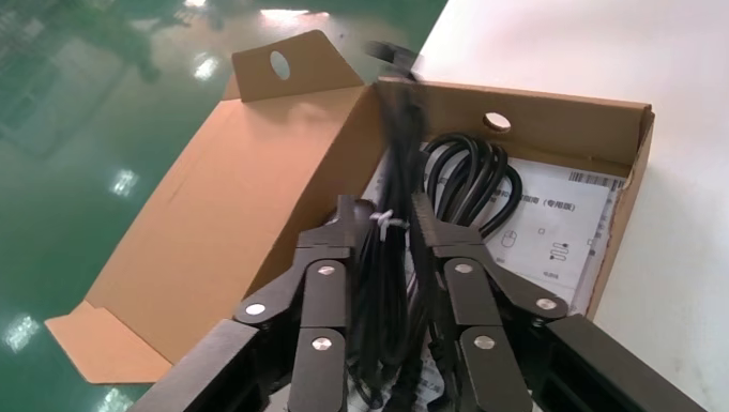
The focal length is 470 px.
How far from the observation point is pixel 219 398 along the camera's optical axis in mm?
89

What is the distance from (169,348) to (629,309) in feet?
0.90

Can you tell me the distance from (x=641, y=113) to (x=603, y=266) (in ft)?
0.28

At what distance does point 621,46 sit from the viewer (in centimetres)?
33.6

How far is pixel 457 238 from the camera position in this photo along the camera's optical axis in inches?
5.36

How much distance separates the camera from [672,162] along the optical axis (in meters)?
0.28

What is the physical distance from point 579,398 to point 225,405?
0.230 feet

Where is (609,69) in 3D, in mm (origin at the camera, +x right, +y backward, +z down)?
(173, -330, -97)

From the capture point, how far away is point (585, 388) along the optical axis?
9.2cm

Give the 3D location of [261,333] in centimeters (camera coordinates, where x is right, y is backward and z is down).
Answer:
(-2.2, -10.0, 2.8)

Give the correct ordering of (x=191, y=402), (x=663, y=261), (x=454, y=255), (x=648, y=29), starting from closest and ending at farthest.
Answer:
(x=191, y=402) < (x=454, y=255) < (x=663, y=261) < (x=648, y=29)

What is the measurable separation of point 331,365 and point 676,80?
32.1 cm

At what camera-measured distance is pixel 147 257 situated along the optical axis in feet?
1.24

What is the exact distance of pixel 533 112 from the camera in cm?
28.9

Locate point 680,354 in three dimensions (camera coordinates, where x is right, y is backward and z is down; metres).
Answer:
(0.154, -0.230, 0.073)

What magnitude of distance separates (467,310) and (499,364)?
1.7cm

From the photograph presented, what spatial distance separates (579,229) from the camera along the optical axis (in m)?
0.28

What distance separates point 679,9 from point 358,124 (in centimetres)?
24.2

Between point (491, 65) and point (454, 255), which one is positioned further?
point (491, 65)

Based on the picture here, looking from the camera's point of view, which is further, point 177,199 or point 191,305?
point 177,199

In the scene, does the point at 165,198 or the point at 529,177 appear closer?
the point at 529,177

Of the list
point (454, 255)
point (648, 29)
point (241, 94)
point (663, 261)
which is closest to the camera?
point (454, 255)

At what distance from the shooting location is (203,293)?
0.31 m
